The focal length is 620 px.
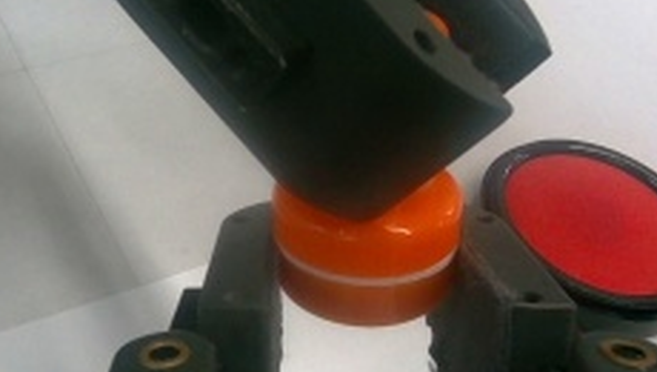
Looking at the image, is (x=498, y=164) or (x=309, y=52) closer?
(x=309, y=52)

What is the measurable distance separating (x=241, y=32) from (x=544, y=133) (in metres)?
0.190

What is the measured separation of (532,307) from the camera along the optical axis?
0.226 feet

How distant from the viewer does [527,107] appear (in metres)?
0.240

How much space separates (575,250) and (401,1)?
0.436 feet

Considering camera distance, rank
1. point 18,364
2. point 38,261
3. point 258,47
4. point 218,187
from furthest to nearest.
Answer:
1. point 218,187
2. point 38,261
3. point 18,364
4. point 258,47

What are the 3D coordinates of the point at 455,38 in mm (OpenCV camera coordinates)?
(16, -19, 82)

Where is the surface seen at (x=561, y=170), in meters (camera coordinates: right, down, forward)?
(0.073, -0.005, 0.199)

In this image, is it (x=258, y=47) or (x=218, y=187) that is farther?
(x=218, y=187)

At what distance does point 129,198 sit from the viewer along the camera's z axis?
0.181 m

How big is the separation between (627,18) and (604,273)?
17.5 cm

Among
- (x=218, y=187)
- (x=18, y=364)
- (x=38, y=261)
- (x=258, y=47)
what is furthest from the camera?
(x=218, y=187)

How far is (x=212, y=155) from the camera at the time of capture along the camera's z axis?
0.652 ft

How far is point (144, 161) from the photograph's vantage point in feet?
0.632

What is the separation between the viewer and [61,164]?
0.187 m

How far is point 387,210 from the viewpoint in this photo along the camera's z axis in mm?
65

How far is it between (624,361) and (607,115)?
19.6 centimetres

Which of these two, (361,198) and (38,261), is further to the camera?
(38,261)

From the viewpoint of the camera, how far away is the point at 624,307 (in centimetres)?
16.3

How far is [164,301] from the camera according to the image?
158 millimetres

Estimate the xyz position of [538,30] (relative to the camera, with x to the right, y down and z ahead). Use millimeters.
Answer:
(27, -20, 81)

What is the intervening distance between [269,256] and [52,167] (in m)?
0.132

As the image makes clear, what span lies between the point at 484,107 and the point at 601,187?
15.0 cm
